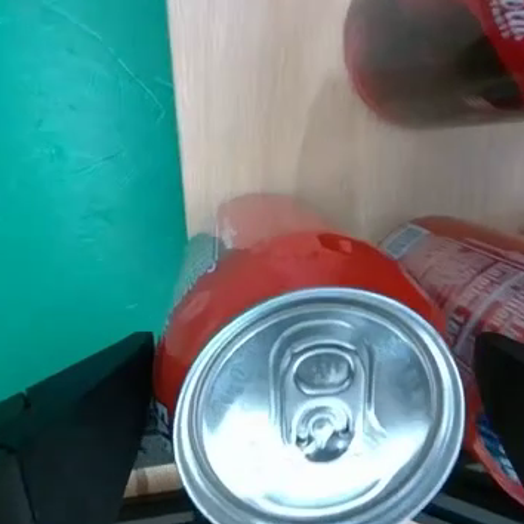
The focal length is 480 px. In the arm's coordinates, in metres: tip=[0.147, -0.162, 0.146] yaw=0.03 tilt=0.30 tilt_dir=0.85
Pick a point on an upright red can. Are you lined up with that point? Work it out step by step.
Upright red can: pixel (311, 393)
Going straight down, the gripper lands at: (316, 354)
Error right in the picture ≈ -0.009 m
Error up in the picture ≈ 0.001 m
Picture right, in the arm's axes = (cos(yaw), sin(yaw)) = (cos(0.03), sin(0.03)) = (1.000, 0.030)
Picture up, in the arm's axes = (-sin(yaw), cos(yaw)) = (-0.030, 1.000)
Move = error right * picture right + error up * picture up = -0.009 * (1.000, 0.030) + 0.001 * (-0.030, 1.000) = (-0.009, 0.001) m
Target = tip + move = (0.147, -0.162) + (-0.009, 0.001) = (0.138, -0.161) m
Distance to move = sqrt((-0.009)^2 + 0.001^2) = 0.009 m
Lined up (within 0.02 m)? 0.009 < 0.02, so yes
